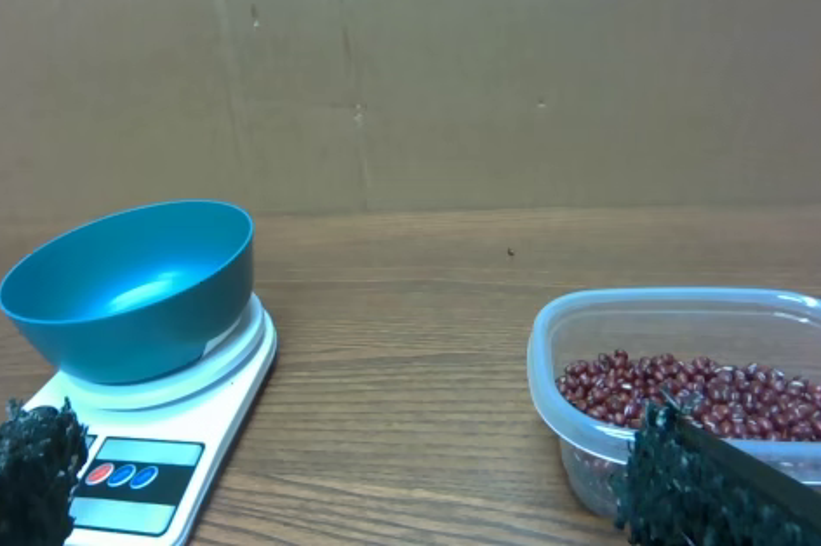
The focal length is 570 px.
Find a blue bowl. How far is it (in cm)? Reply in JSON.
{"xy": [126, 312], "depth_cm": 31.0}
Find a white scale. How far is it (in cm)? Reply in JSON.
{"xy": [164, 423], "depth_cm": 34.1}
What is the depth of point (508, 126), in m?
0.578
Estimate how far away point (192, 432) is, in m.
0.333
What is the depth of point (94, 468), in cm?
32.1
